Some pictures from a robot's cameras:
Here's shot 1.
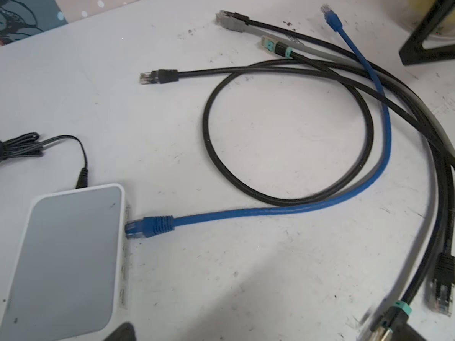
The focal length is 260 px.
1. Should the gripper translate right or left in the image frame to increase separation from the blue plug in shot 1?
right
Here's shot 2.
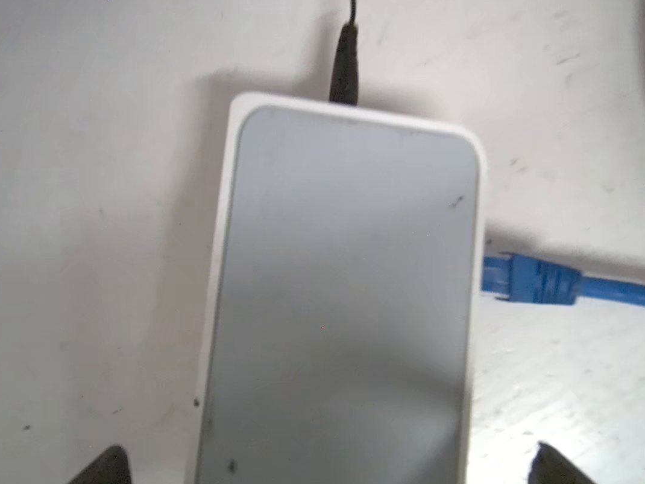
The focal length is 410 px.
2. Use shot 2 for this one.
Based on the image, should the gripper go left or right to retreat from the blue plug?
left
